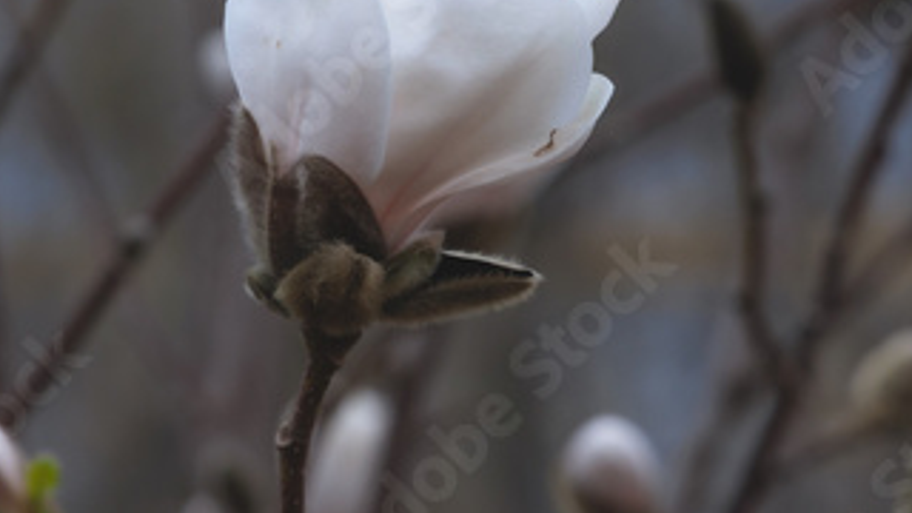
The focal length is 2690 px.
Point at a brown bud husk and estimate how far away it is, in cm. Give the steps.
Pixel: (349, 252)
Endpoints: (235, 195), (511, 303)
Span in the image = √((511 − 235)² + (303 − 195)²) = 296 px
Real span ≈ 4.0 cm
Distance = focal length × real span / span in the image = 2690 × 4.0 / 296 = 36.4 cm
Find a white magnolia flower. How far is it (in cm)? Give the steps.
Pixel: (414, 35)
Endpoints: (226, 7), (608, 81)
Span in the image = √((608 − 226)² + (81 − 7)²) = 389 px
Real span ≈ 5.2 cm
Distance = focal length × real span / span in the image = 2690 × 5.2 / 389 = 36.0 cm
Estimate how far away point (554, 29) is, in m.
0.353
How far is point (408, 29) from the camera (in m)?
0.355
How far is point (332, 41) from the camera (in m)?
0.351
